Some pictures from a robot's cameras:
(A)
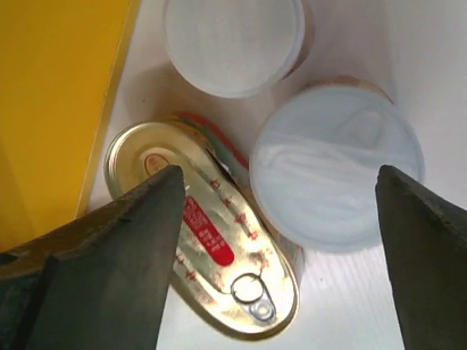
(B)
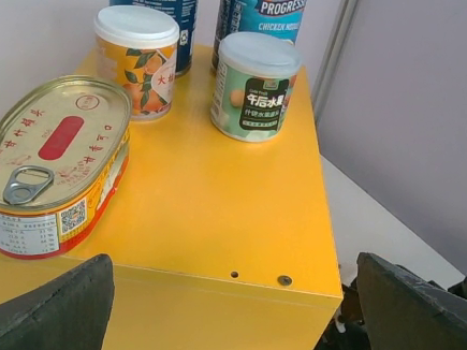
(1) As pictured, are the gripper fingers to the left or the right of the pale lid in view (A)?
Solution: left
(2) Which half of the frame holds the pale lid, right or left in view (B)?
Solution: left
